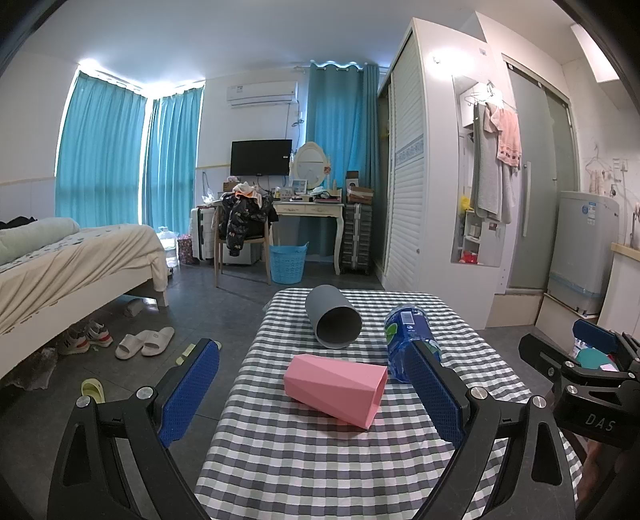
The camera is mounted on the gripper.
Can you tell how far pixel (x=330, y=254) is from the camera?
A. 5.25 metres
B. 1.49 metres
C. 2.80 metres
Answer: C. 2.80 metres
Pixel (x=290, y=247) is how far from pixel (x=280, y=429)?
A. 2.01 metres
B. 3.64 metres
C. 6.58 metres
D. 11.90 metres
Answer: A. 2.01 metres
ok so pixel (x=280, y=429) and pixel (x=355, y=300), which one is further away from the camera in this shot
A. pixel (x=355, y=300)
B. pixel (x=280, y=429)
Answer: A. pixel (x=355, y=300)
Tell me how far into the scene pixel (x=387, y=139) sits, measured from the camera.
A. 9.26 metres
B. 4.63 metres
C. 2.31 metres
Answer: C. 2.31 metres
